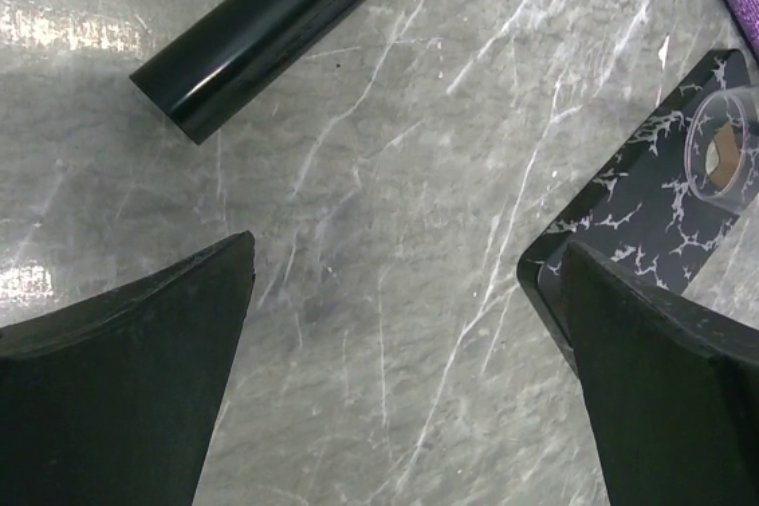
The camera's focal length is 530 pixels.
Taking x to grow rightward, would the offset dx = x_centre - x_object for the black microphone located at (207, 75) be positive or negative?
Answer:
Positive
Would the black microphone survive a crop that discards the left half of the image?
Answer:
No
